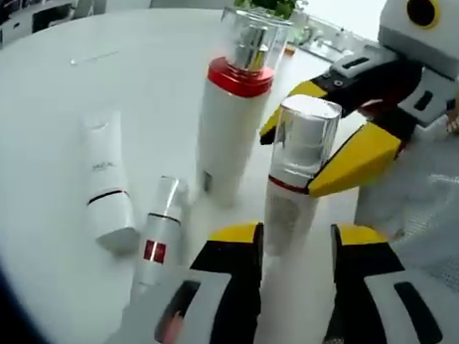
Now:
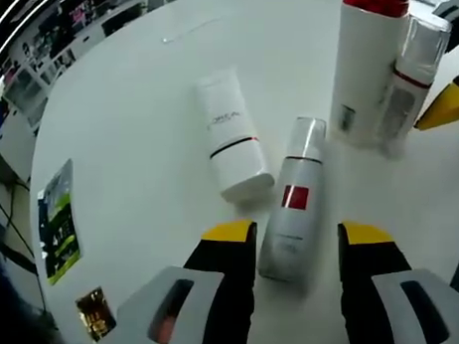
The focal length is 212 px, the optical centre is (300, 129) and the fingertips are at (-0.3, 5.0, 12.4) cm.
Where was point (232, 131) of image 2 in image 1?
[107, 182]
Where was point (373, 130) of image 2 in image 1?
[233, 194]
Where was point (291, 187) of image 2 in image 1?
[152, 242]
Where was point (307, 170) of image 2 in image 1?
[166, 228]
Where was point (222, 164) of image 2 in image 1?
[95, 213]
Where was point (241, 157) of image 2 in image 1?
[111, 209]
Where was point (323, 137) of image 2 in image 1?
[185, 197]
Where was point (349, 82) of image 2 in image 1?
[208, 151]
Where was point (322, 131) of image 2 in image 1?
[184, 192]
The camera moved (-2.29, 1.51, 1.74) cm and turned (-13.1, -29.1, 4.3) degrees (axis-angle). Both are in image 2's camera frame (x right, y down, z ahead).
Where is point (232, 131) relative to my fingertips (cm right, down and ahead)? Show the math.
Same point in image 1: (107, 182)
Lens distortion: too large to triangulate
Depth: about 15.8 cm
Right of the camera = (x - centre x) * depth / focal length = (232 - 300) * 15.8 / 212 = -5.1 cm
Down from the camera = (y - centre y) * depth / focal length = (131 - 129) * 15.8 / 212 = 0.1 cm
Offset = (right, down, depth) - fingertips = (-5.1, 0.1, 15.8) - (-0.3, 5.0, 12.4) = (-4.8, -4.9, 3.4) cm
Between the fingers? no
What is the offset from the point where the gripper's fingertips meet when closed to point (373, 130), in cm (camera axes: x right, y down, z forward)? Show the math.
Same point in image 1: (233, 194)
Lens distortion: too large to triangulate
Depth: about 16.8 cm
Right of the camera: about 6.1 cm
Down from the camera: about 0.1 cm
Offset = (right, down, depth) - fingertips = (6.1, 0.1, 16.8) - (-0.3, 5.0, 12.4) = (6.4, -4.9, 4.4) cm
Between the fingers? no
